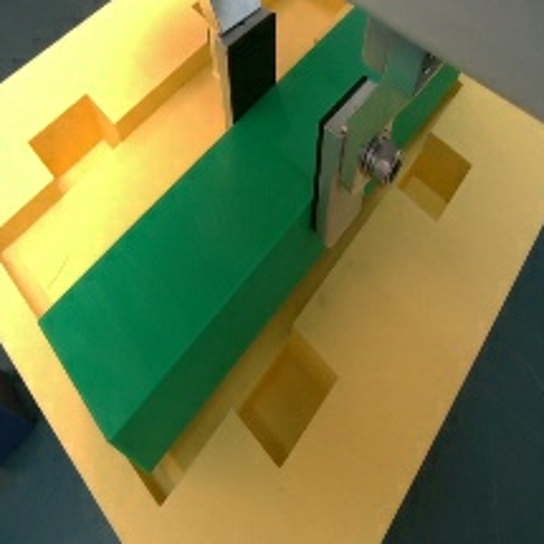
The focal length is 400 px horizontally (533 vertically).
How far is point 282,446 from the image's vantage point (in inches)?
6.35

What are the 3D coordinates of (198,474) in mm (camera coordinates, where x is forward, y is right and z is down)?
(134, -25, 51)

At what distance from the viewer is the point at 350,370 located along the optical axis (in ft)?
0.483

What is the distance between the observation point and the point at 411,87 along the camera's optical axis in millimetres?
98

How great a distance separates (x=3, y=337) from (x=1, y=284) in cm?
1.8

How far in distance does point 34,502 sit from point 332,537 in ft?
0.449

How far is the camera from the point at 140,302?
114 millimetres

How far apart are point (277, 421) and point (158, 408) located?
0.066 meters

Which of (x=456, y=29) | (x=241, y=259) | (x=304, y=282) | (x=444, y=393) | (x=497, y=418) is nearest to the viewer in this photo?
(x=456, y=29)

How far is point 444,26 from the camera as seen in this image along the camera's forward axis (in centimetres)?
6.2

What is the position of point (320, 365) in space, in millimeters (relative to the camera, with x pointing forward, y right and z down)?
(155, 19, 27)

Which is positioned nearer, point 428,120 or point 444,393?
point 444,393

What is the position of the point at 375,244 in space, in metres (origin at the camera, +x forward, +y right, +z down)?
(0.166, 0.044, -0.009)

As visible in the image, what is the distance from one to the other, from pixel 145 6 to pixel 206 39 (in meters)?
0.041

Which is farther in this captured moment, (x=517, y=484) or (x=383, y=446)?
(x=517, y=484)

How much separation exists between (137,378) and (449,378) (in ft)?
0.360

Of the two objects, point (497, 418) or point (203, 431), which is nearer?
point (203, 431)

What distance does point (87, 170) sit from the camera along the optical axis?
0.206m

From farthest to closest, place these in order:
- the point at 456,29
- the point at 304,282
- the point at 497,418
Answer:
the point at 497,418
the point at 304,282
the point at 456,29

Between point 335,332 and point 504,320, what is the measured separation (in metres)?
0.120

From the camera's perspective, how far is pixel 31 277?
0.168 metres

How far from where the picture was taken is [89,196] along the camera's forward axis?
18.3 cm

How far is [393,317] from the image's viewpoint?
15.5 cm
